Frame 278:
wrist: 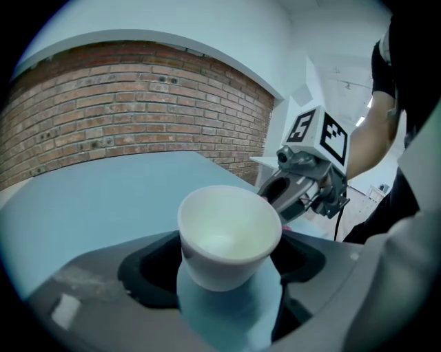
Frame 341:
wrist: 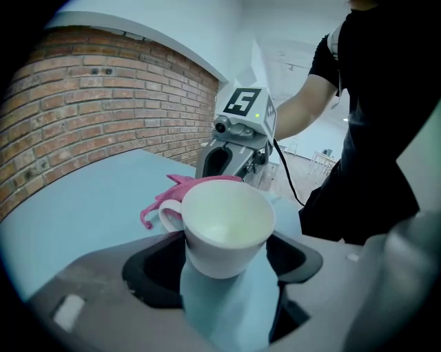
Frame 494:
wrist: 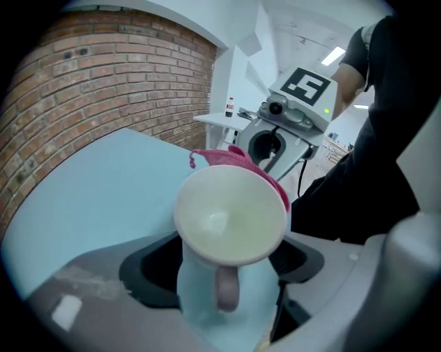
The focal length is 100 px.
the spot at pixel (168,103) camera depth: 586 millimeters
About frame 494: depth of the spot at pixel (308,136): 105 millimeters
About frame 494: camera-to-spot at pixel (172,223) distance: 134 millimeters
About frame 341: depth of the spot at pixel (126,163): 331 millimeters
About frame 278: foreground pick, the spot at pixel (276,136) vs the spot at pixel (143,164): The spot at pixel (143,164)
